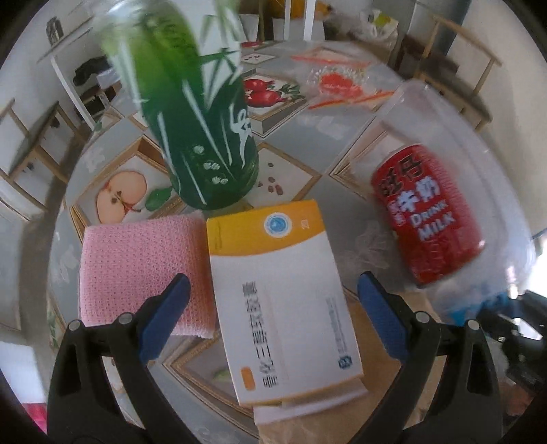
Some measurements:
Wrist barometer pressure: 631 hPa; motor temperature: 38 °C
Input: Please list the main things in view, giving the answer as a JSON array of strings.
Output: ["green bottle", "pink sponge-like block", "white and orange package", "clear container with a red energy drink label or can", "fruit-patterned tabletop", "wooden chairs", "black gripper fingers"]
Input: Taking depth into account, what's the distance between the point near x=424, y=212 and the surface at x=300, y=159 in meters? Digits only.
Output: 0.120
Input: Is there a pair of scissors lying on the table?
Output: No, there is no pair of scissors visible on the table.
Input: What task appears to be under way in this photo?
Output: The gripper appears to be picking up or placing a white and orange package on a table.
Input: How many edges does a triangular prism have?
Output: Nine edges
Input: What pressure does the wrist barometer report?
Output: The wrist barometer reports a pressure of 631 hPa.
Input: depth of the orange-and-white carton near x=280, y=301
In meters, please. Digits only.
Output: 0.104
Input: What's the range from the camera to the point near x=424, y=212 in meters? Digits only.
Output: 0.104
